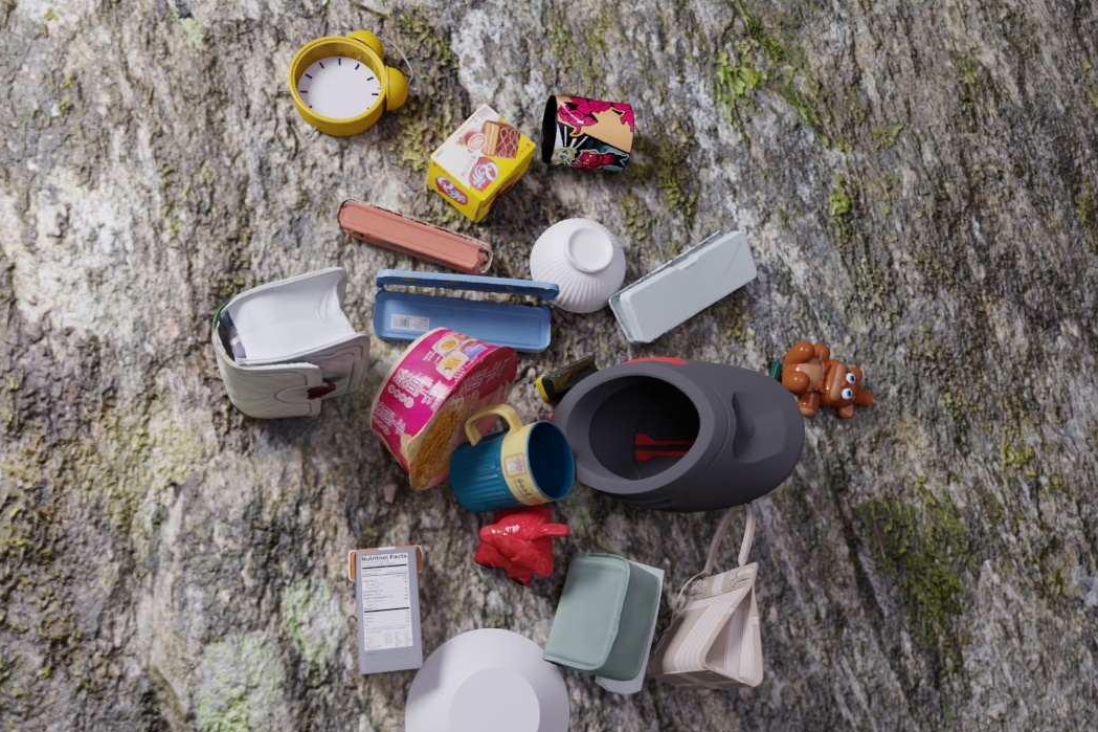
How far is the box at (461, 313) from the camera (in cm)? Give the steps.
Edge pixels: (373, 303), (551, 317)
Physical span ~ 20.3 cm
Span in the image = sqrt((551 - 373)**2 + (317 - 303)**2) = 179 px
Focal length ~ 960 px
Depth = focal length * physical span / span in the image = 960 * 20.3 / 179 = 108.9 cm
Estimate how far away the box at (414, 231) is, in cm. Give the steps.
Edge pixels: (337, 213), (490, 264)
Physical span ~ 18.9 cm
Span in the image = sqrt((490 - 337)**2 + (264 - 213)**2) = 161 px
Depth = focal length * physical span / span in the image = 960 * 18.9 / 161 = 112.7 cm
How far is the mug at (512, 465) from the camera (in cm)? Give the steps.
Edge pixels: (449, 467), (575, 466)
Physical span ~ 13.0 cm
Span in the image = sqrt((575 - 449)**2 + (467 - 466)**2) = 126 px
Depth = focal length * physical span / span in the image = 960 * 13.0 / 126 = 99.0 cm
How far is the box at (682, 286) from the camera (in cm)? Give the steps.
Edge pixels: (619, 325), (749, 248)
Physical span ~ 18.6 cm
Span in the image = sqrt((749 - 619)**2 + (325 - 248)**2) = 151 px
Depth = focal length * physical span / span in the image = 960 * 18.6 / 151 = 118.3 cm
